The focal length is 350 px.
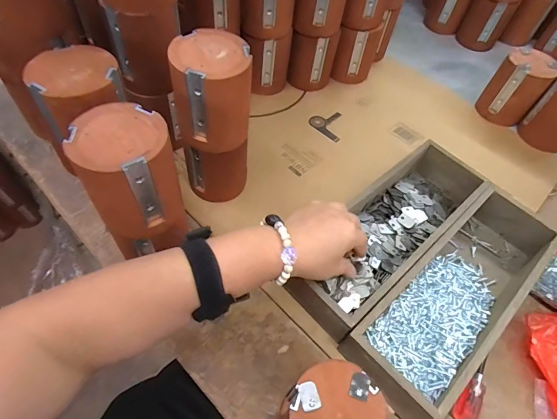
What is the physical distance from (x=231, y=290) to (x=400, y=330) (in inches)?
7.13

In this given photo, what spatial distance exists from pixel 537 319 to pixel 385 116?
1.180 ft

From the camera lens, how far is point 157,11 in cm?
35.2

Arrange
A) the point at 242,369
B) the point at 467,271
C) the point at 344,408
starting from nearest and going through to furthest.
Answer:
the point at 344,408 < the point at 242,369 < the point at 467,271

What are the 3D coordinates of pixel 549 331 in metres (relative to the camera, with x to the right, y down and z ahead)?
(0.300, 0.135, 0.391)

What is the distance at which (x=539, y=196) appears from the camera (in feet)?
1.727

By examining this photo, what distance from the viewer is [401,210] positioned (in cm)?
45.4

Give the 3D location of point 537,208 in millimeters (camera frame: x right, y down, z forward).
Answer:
(377, -1, 514)

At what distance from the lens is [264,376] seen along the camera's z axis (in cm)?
36.8

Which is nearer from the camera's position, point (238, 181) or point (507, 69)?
point (238, 181)

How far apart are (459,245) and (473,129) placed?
0.249m

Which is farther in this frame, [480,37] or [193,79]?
[480,37]

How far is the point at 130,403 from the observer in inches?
18.19

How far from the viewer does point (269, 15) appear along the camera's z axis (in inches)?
19.04

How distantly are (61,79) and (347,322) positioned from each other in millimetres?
338

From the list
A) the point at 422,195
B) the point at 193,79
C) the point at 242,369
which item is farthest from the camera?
the point at 422,195

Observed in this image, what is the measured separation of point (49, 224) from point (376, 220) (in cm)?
89.4

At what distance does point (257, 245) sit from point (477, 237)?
33.1 centimetres

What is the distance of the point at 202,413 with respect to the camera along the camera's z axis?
1.488 ft

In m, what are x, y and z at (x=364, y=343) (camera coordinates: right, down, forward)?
(0.080, 0.124, 0.327)

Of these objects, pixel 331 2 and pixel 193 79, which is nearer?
pixel 193 79

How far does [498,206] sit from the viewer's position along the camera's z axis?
1.478 ft

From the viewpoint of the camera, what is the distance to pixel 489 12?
0.658 meters
